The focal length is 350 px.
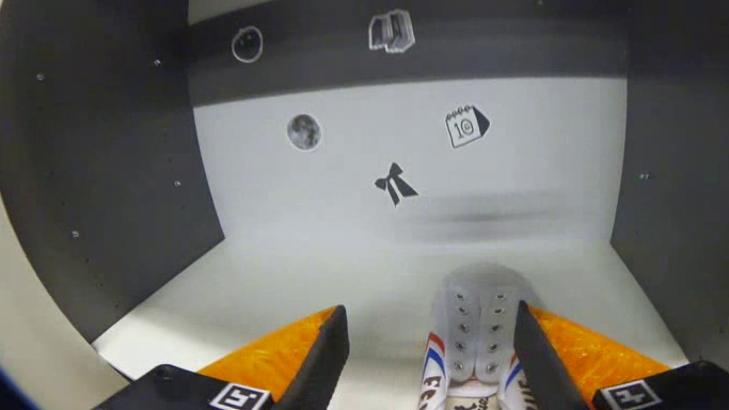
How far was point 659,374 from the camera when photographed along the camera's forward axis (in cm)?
5.8

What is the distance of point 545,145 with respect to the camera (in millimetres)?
287

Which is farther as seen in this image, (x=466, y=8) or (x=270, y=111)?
(x=270, y=111)

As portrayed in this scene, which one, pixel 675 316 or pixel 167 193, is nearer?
pixel 675 316

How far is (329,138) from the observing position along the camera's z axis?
1.141ft

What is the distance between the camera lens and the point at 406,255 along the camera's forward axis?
1.236ft

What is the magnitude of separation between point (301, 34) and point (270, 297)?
30.3 cm

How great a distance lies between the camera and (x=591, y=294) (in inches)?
9.74

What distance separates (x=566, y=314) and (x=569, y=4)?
1.051 ft

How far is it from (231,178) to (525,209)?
349mm

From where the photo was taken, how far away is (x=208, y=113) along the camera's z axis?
379 millimetres

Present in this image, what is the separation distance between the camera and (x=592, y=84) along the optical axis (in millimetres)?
247

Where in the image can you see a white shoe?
(472, 388)

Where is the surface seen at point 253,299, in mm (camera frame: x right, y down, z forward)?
(-116, 110, 324)

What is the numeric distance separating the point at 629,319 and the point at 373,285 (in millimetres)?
241

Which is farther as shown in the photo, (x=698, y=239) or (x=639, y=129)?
(x=639, y=129)

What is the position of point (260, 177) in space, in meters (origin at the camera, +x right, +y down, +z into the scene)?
(-0.125, -0.034, 0.394)

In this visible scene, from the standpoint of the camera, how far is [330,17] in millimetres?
292
